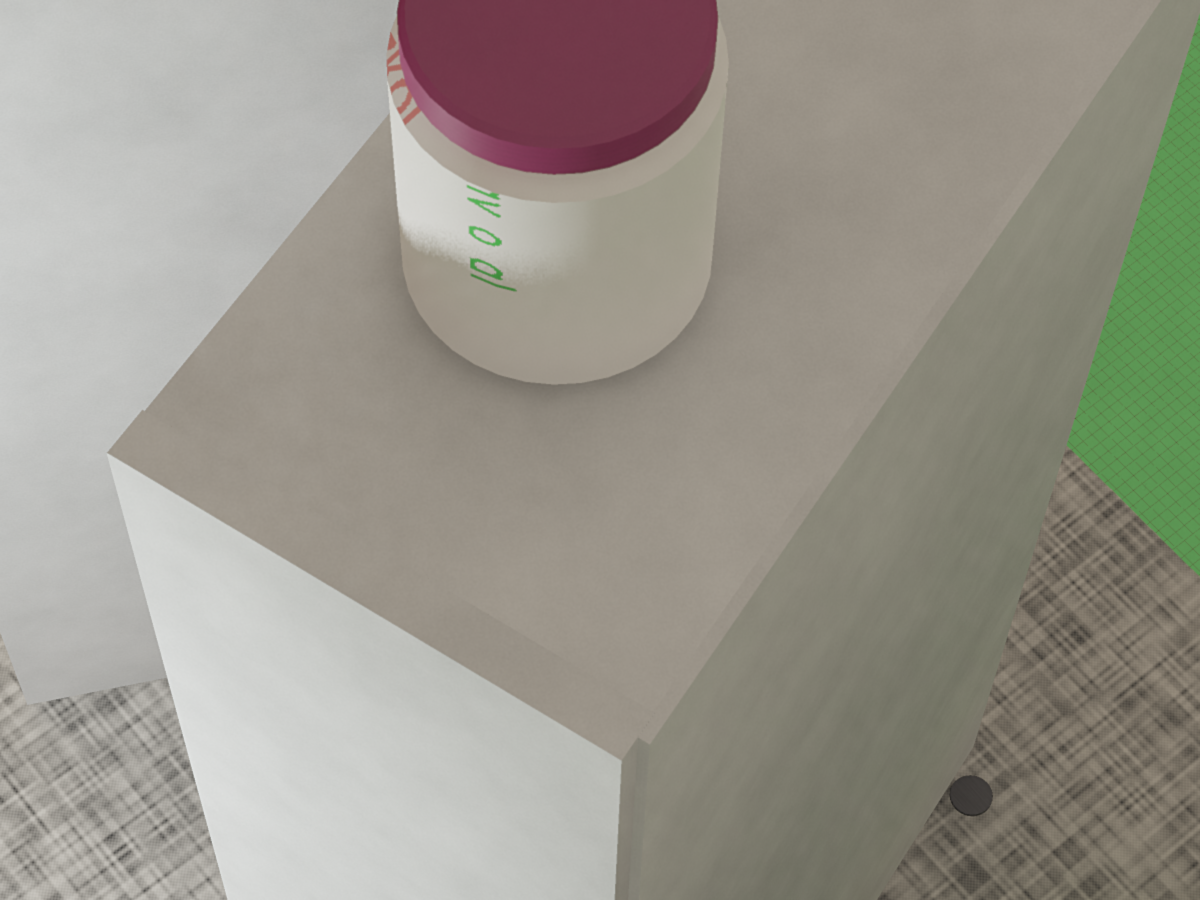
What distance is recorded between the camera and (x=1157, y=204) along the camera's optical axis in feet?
7.682

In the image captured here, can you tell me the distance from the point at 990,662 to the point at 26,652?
1.458 feet

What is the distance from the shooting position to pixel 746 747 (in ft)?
2.917

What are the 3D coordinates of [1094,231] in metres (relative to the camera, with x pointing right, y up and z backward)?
(0.160, 0.071, -0.981)

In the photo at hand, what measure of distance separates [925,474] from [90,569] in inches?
21.24

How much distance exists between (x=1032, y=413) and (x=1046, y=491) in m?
0.151

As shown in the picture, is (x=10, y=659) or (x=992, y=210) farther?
(x=10, y=659)

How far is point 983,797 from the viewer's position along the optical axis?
1444mm

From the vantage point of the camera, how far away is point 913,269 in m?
0.828

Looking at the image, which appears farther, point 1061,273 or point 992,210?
point 1061,273

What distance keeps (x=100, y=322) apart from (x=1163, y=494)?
1.207 m

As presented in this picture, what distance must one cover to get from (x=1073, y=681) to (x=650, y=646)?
738mm

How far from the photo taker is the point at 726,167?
0.843m

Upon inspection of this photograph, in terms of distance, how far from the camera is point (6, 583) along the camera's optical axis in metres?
1.348

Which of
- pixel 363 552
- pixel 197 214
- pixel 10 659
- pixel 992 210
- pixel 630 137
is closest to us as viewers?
pixel 630 137

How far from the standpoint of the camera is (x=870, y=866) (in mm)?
1328

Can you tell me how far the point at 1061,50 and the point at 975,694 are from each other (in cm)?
53.8

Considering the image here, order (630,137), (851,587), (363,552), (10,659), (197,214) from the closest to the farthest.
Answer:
(630,137) → (363,552) → (851,587) → (197,214) → (10,659)

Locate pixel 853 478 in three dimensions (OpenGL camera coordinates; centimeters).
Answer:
(6.9, -0.8, -82.4)

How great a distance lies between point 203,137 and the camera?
1.088m

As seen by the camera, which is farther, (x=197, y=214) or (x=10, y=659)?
(x=10, y=659)

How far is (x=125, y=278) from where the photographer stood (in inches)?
45.53

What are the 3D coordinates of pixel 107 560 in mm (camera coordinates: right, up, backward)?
(-219, -49, -1350)
